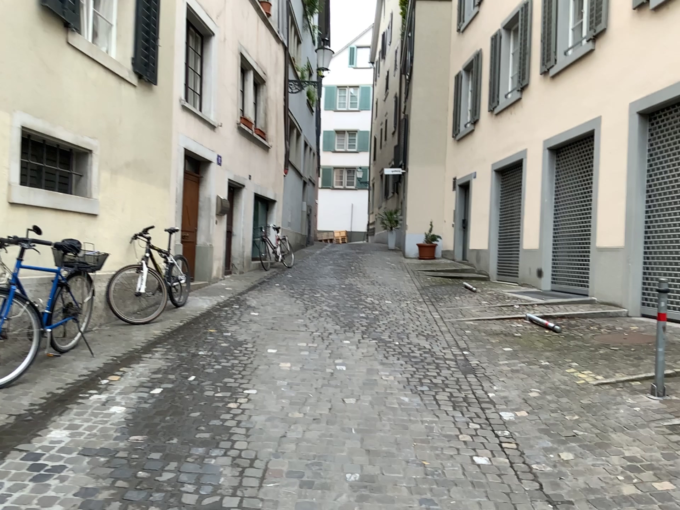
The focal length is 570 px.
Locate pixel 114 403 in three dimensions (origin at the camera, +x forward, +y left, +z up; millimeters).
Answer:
(3777, 1470, -991)

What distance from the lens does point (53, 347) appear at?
4906 mm

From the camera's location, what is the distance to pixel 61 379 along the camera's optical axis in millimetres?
4180

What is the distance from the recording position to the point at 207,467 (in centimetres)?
293

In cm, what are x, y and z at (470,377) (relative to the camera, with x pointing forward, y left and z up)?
(470, -113, -101)

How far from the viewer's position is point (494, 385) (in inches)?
177

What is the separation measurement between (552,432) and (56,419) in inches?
121

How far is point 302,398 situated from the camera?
4051 millimetres

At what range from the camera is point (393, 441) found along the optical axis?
337 cm

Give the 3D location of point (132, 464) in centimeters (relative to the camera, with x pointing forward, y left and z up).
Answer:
(292, 104, -108)

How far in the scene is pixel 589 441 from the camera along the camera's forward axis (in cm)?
340

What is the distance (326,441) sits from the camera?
3.33 m

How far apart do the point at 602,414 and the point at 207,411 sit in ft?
8.65

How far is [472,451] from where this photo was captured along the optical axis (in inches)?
128
